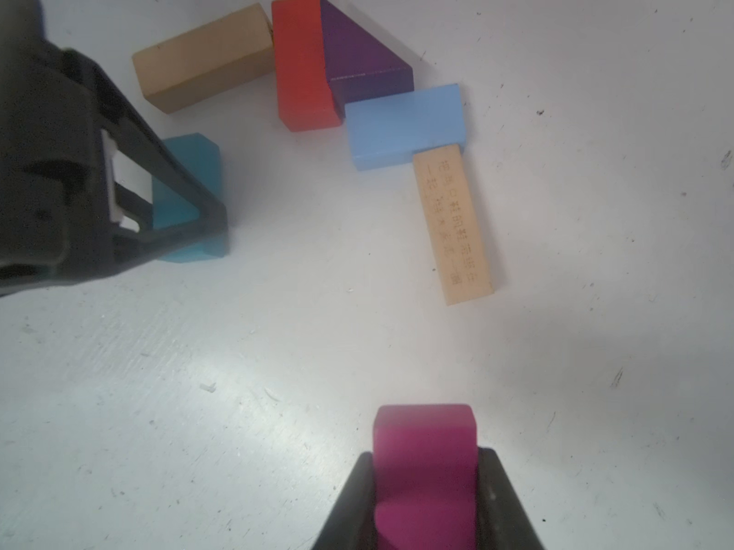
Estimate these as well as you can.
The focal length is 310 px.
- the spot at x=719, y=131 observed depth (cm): 14.8
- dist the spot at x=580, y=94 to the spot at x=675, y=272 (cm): 10.0
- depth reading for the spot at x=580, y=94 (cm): 16.0
